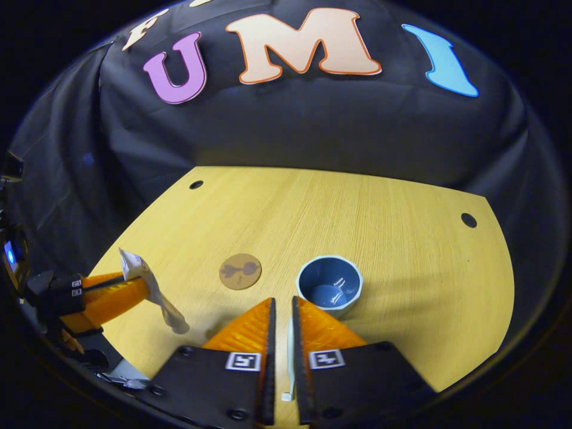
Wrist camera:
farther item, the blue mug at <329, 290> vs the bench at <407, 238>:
the bench
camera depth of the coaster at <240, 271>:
34.5 cm
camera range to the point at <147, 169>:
75.6 cm
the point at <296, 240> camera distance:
39.5 cm
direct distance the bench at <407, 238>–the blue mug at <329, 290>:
21.8 cm
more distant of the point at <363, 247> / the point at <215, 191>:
the point at <215, 191>
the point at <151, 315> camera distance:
27.2 cm
